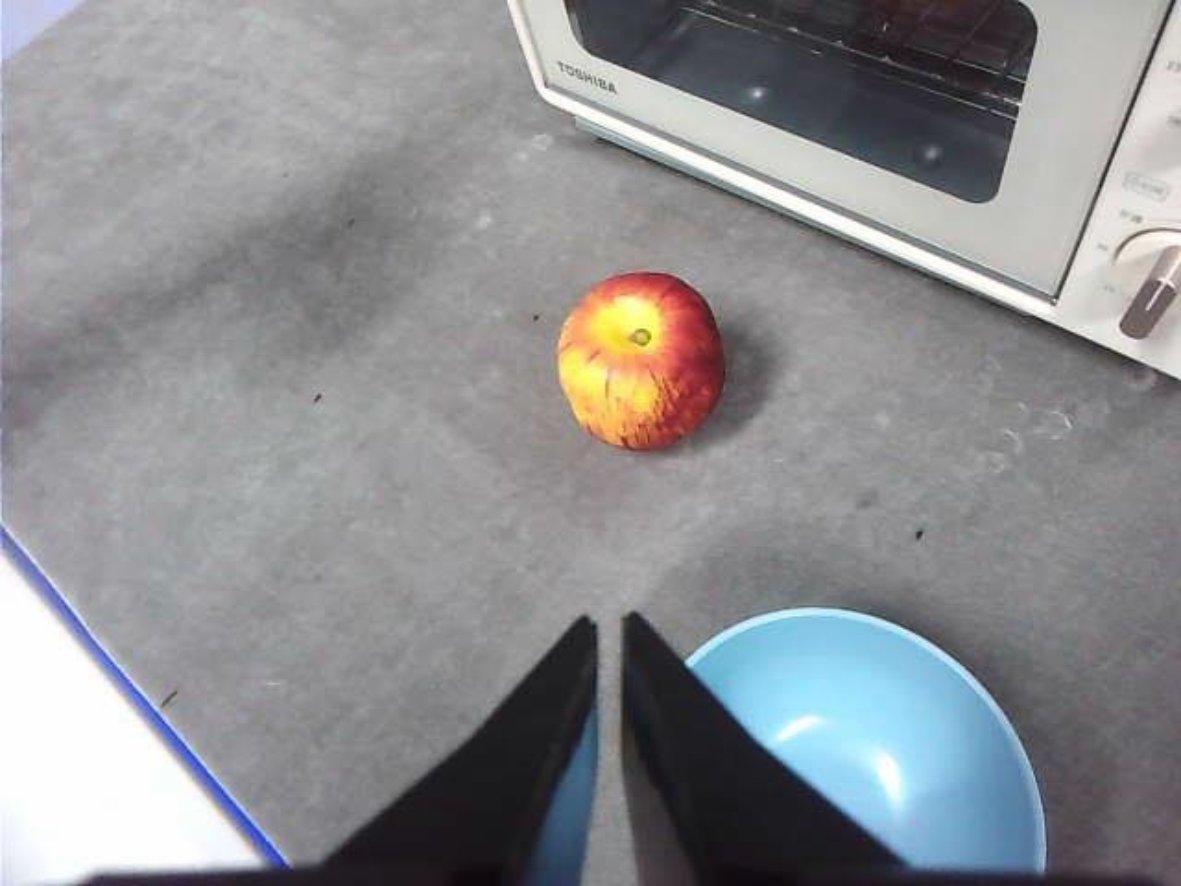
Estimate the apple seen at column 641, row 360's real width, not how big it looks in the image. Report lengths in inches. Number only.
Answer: 2.7
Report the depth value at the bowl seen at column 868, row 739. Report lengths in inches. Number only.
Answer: 12.0
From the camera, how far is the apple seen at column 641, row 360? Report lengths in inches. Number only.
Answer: 13.3
